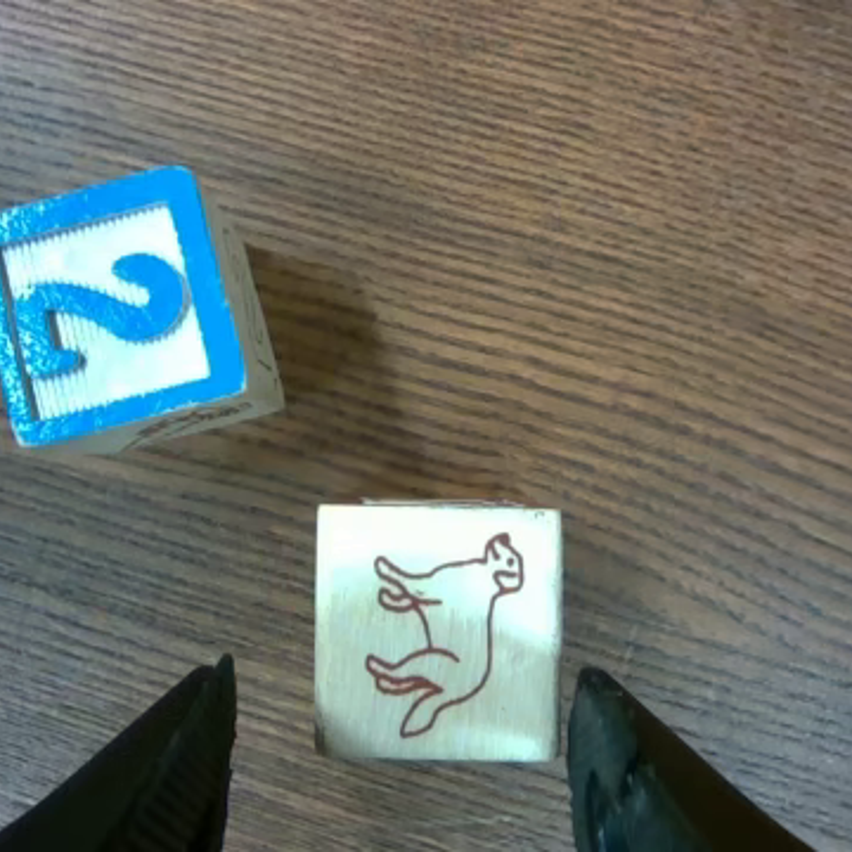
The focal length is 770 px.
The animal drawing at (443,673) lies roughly 0.007 m from the fingertips.
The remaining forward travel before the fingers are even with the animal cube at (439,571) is 0.006 m.
